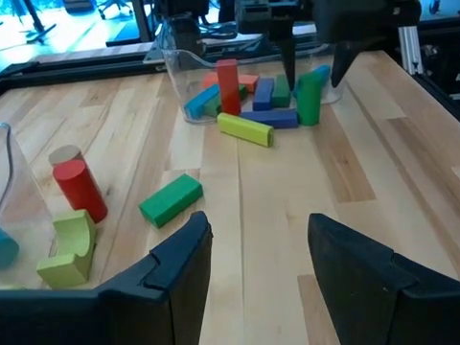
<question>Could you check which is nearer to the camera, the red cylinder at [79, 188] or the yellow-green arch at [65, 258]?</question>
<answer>The yellow-green arch, by the look of it.</answer>
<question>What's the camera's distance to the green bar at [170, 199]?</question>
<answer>Around 30.6 centimetres.</answer>
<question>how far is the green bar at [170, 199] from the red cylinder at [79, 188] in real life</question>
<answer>Somewhere around 8.4 centimetres.</answer>
